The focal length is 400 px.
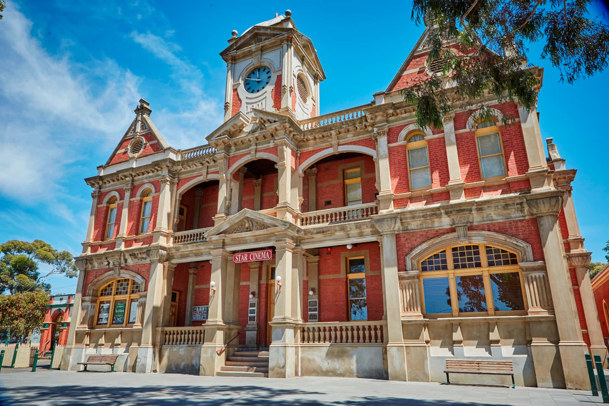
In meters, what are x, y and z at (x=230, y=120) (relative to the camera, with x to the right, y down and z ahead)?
(-3.58, -3.98, 19.27)

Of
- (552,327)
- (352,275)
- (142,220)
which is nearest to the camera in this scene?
(552,327)

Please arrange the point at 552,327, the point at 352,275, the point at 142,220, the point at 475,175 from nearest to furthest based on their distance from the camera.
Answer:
the point at 552,327 → the point at 475,175 → the point at 352,275 → the point at 142,220

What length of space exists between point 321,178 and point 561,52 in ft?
38.4

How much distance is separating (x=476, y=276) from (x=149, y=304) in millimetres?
14515

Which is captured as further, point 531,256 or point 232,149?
point 232,149

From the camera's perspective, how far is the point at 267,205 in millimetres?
20562

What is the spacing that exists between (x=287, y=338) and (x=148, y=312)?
25.4 feet

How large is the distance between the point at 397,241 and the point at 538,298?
4795 millimetres

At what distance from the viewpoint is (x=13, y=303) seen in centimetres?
2905

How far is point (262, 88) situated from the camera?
21.8 meters

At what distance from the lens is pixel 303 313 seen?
698 inches

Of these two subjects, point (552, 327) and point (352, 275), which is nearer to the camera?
point (552, 327)

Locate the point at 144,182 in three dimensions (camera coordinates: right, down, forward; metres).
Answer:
(-8.79, -1.12, 21.94)

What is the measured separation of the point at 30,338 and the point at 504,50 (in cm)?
4033

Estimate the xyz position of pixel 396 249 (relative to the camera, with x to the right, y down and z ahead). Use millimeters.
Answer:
(3383, 1718, 14789)

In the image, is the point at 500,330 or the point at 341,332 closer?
the point at 500,330

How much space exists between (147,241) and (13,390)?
10.6 meters

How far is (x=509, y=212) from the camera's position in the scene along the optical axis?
44.4 feet

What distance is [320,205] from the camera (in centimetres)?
1919

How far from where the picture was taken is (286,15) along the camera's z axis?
22594 millimetres

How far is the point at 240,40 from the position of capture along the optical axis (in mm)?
22734

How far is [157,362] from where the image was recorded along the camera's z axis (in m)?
18.2
